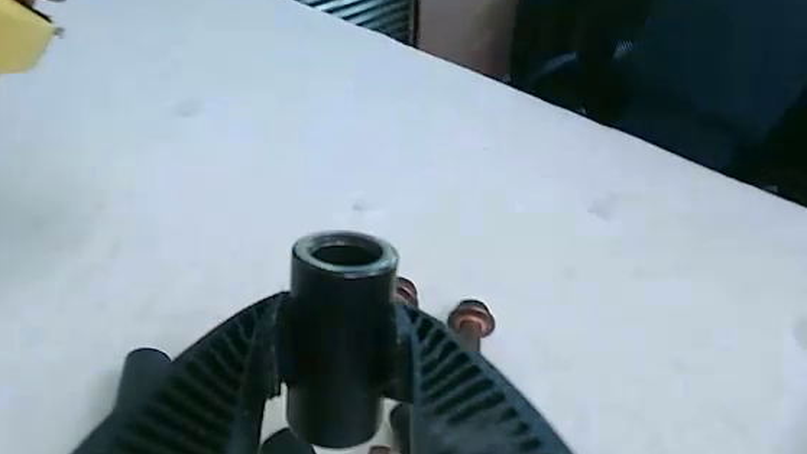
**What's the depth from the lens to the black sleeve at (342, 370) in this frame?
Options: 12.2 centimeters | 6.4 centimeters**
12.2 centimeters

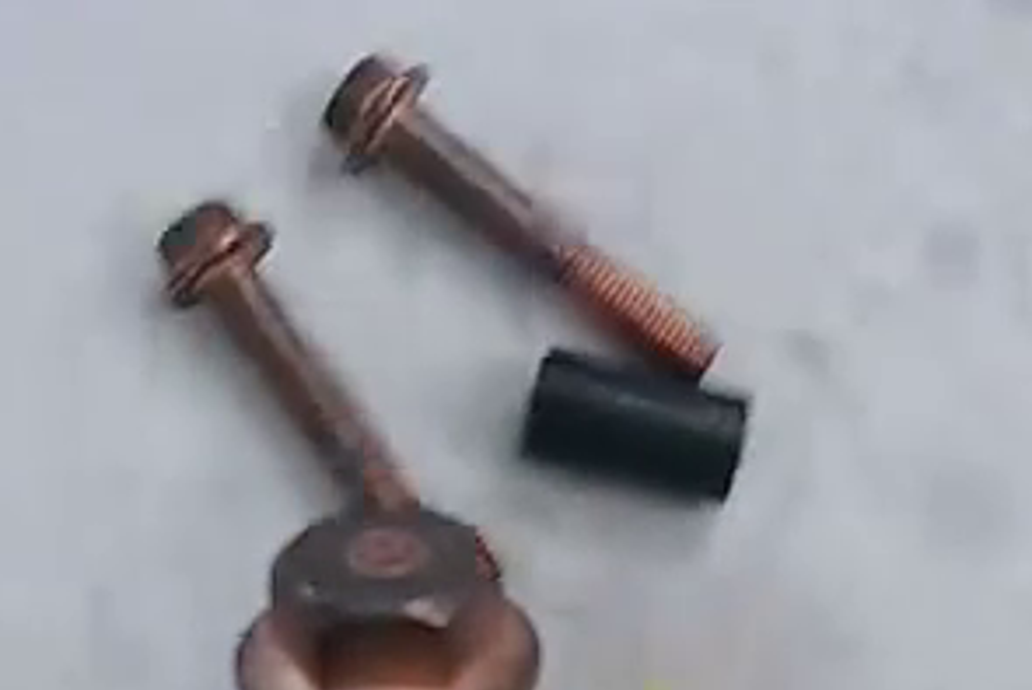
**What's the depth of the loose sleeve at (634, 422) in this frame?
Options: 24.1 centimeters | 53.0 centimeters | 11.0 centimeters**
24.1 centimeters

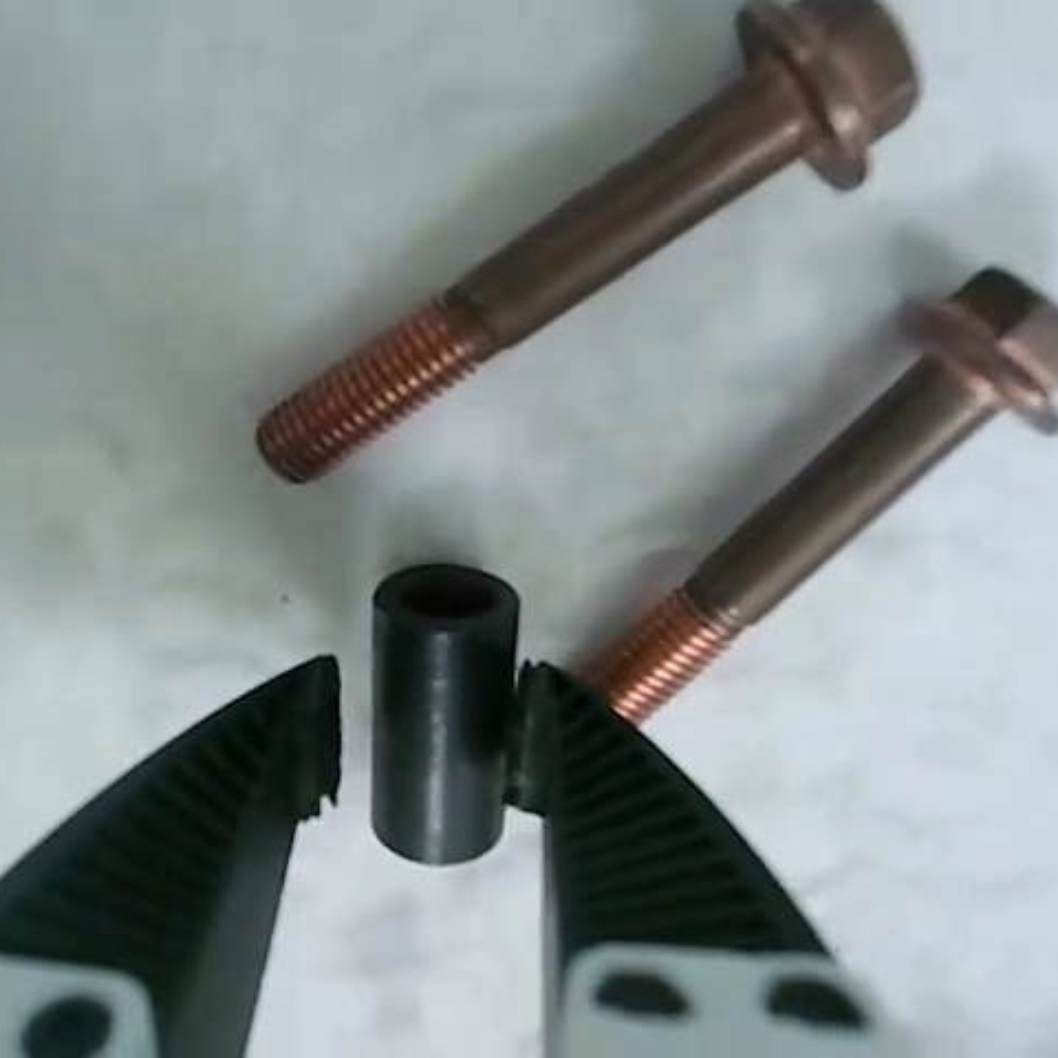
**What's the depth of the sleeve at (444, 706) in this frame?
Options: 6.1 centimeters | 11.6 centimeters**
11.6 centimeters

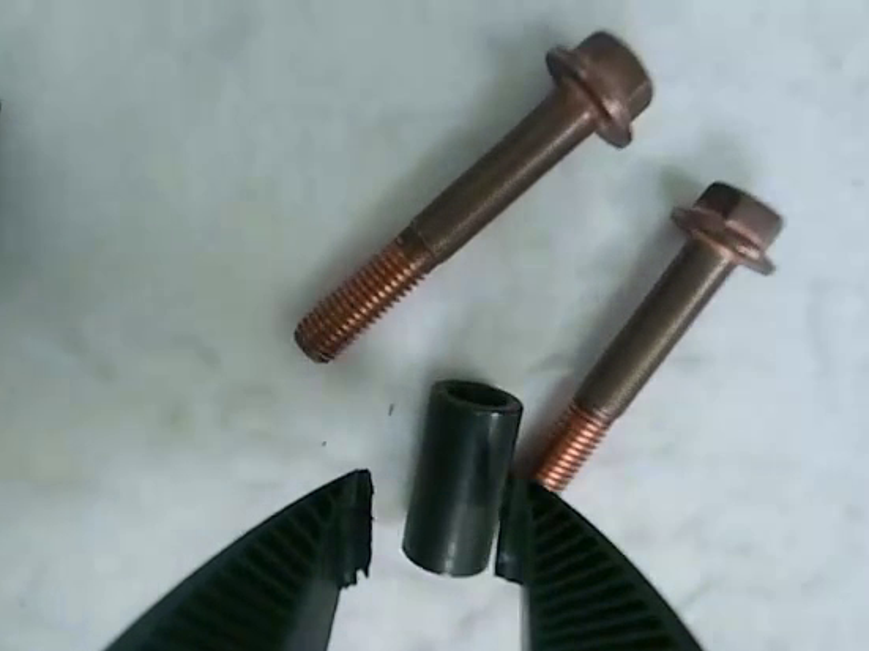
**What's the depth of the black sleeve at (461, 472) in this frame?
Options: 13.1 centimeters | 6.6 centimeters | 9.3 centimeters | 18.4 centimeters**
13.1 centimeters

